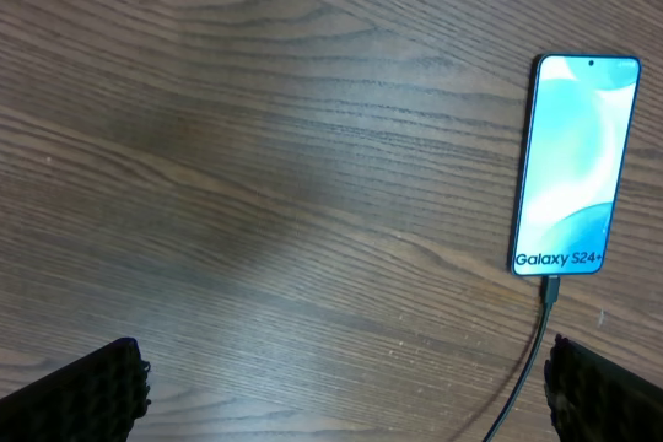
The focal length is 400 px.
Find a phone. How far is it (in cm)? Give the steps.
Position in the image: (585, 91)
Endpoints: (559, 274), (589, 56)
Apparent size = √((589 − 559)² + (274 − 56)²) = 220 px
Actual size ≈ 15.6 cm
Distance from the camera = focal length × actual size / apparent size = 400 × 15.6 / 220 = 28.4 cm
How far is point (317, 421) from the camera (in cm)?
32.1
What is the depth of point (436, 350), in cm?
31.7
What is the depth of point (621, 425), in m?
0.07
